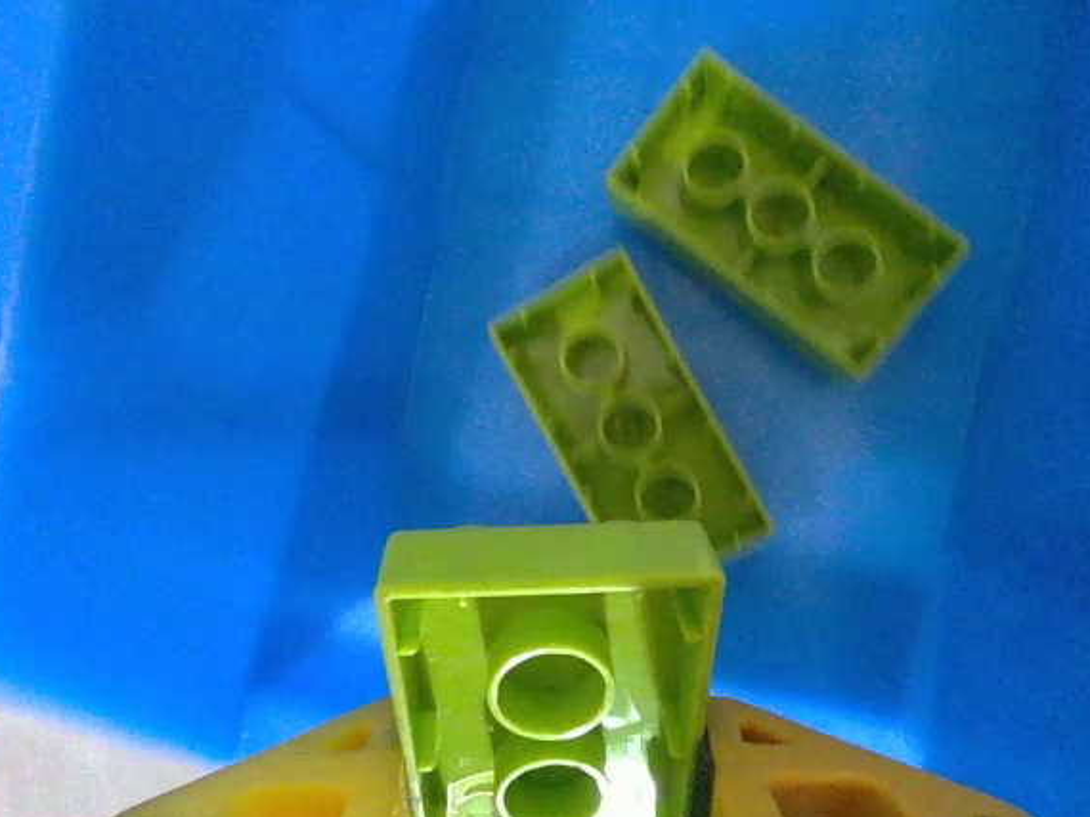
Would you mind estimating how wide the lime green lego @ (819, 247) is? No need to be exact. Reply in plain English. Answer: Side to side, the width of the lime green lego @ (819, 247) is about 0.03 meters.
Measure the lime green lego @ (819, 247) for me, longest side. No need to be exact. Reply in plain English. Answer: The actual length of the lime green lego @ (819, 247) is close to 0.06 meters.
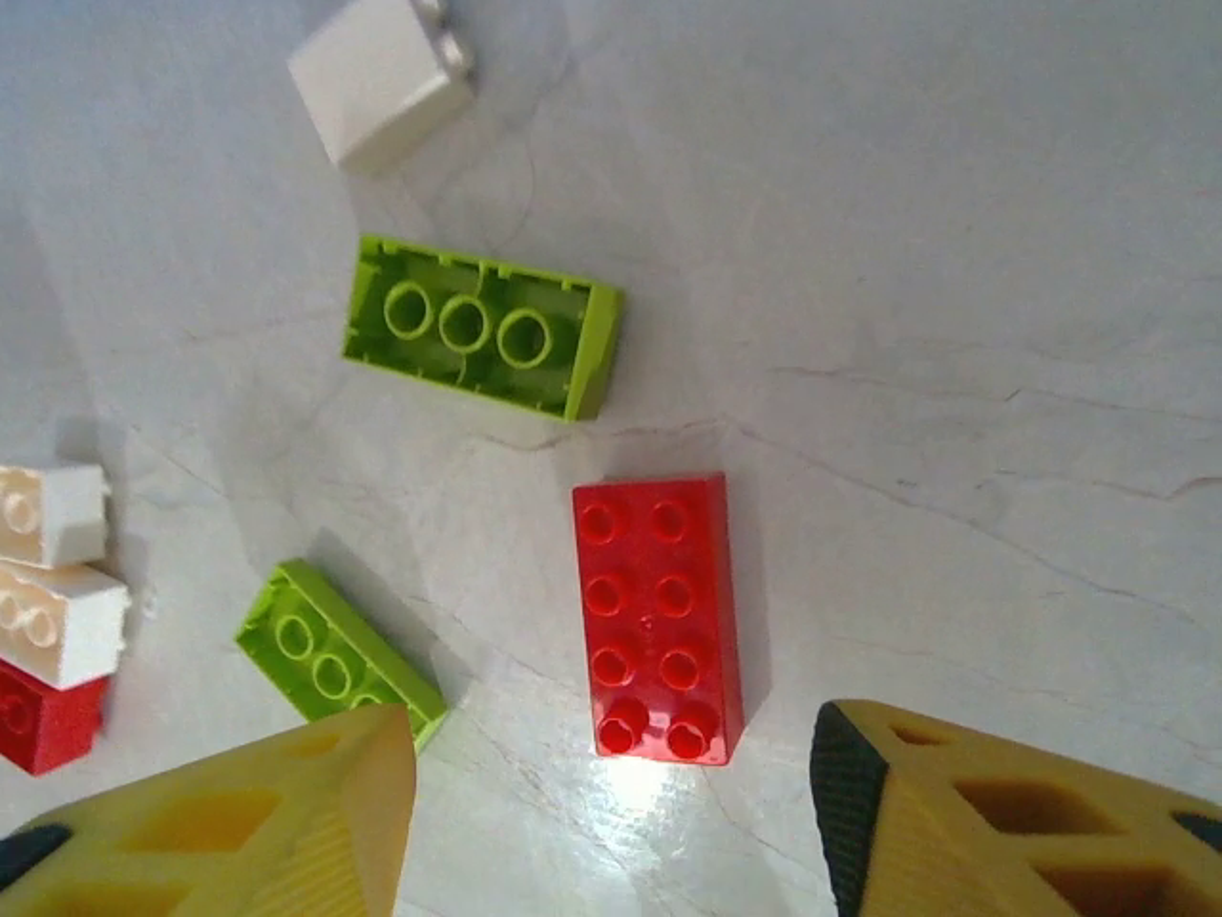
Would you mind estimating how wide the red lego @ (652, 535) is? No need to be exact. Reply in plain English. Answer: Side to side, the width of the red lego @ (652, 535) is about 0.03 meters.
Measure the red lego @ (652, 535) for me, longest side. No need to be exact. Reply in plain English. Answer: The actual length of the red lego @ (652, 535) is close to 0.06 meters.
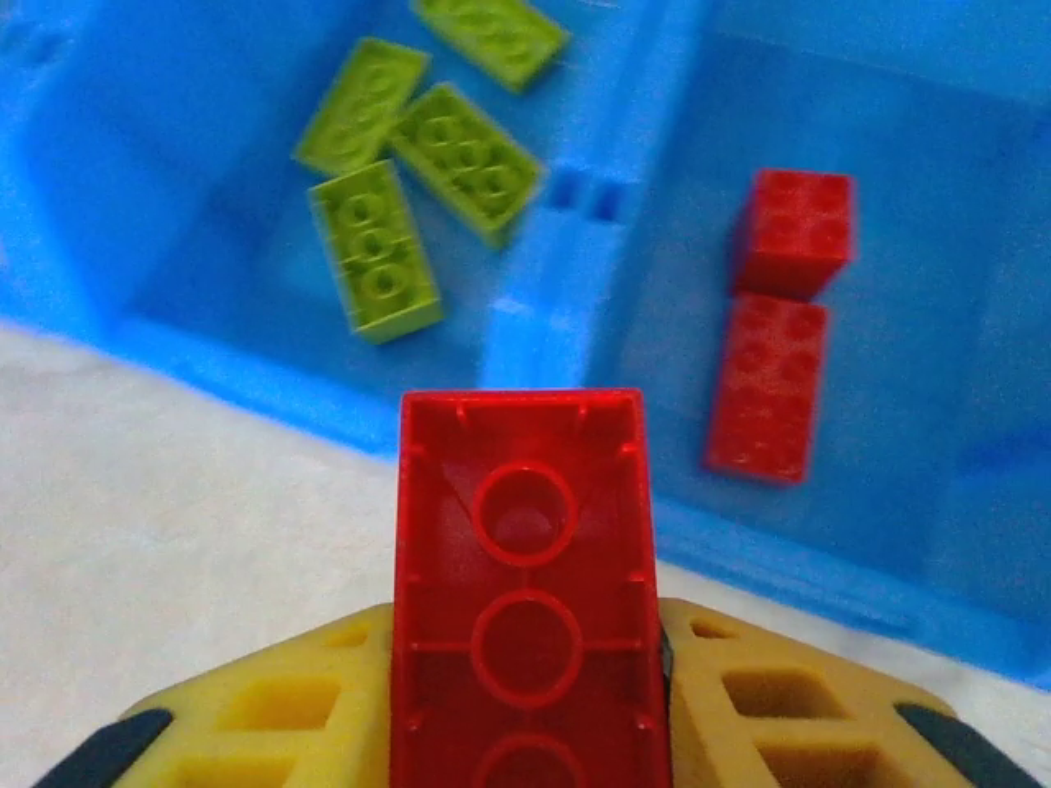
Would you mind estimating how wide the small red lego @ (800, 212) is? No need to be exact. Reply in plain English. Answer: Side to side, the width of the small red lego @ (800, 212) is about 0.03 meters.
